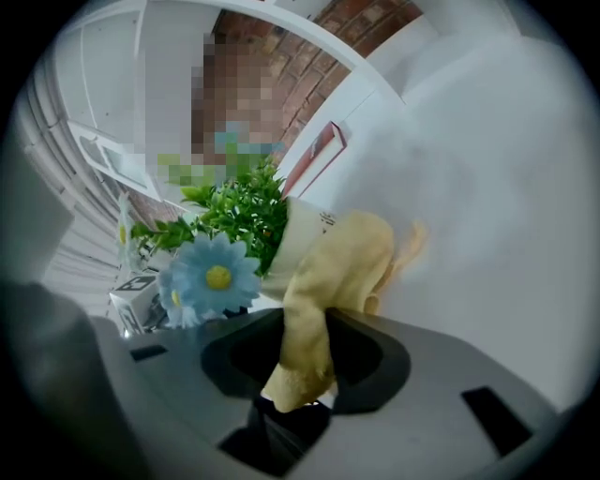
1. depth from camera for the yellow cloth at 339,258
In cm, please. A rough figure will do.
Around 10 centimeters.
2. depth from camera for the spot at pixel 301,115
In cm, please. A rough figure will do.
Around 42 centimeters.
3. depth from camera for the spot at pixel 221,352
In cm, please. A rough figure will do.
Around 4 centimeters.
